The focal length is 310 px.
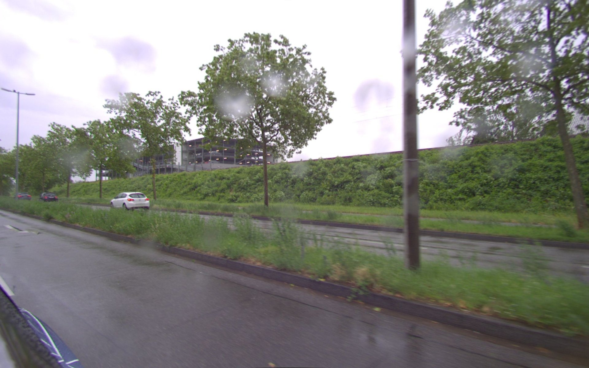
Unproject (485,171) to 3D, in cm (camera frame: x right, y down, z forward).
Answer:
(1568, -89, 2455)

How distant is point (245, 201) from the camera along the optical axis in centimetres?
3683

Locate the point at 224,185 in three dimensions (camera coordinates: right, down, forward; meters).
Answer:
(-9.39, 0.36, 43.79)

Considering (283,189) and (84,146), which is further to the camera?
(84,146)

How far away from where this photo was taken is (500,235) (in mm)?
9715

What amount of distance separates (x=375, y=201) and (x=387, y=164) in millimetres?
6196

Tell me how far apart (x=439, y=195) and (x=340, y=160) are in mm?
14499

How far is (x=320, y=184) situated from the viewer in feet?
112

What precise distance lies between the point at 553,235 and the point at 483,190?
14.6 m

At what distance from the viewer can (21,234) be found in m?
11.0

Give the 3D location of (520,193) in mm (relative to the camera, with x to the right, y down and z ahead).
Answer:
(16018, 703, 21265)

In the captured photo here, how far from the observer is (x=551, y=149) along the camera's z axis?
2340 cm

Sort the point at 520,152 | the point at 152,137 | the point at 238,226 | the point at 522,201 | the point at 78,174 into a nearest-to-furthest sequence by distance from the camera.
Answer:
the point at 238,226, the point at 522,201, the point at 520,152, the point at 152,137, the point at 78,174

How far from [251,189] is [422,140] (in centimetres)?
3745

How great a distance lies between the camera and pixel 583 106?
12121 millimetres

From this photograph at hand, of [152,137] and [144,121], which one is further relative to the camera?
[152,137]

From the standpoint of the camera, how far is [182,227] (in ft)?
28.7

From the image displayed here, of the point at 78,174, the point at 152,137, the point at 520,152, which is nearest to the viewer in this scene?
the point at 520,152

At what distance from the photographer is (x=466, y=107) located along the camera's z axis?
12.1m

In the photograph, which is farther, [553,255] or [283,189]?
[283,189]

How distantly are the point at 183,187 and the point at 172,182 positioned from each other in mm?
7507

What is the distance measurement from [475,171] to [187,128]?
86.8 ft

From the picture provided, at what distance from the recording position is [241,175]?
47.6m
